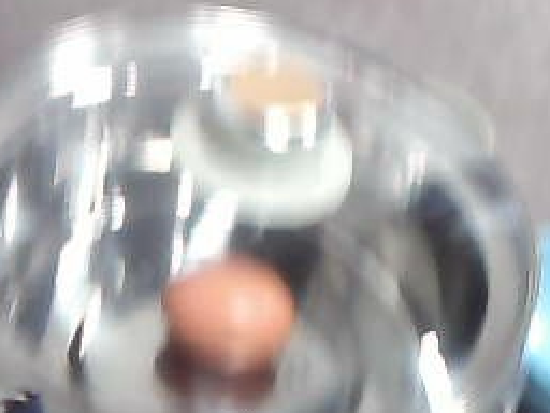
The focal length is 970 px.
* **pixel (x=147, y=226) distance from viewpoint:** 46.5 cm
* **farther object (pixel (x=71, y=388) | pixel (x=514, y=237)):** Pixel (x=514, y=237)
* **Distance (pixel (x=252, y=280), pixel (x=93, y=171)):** 8.5 cm
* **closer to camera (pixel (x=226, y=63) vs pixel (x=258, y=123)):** Pixel (x=258, y=123)
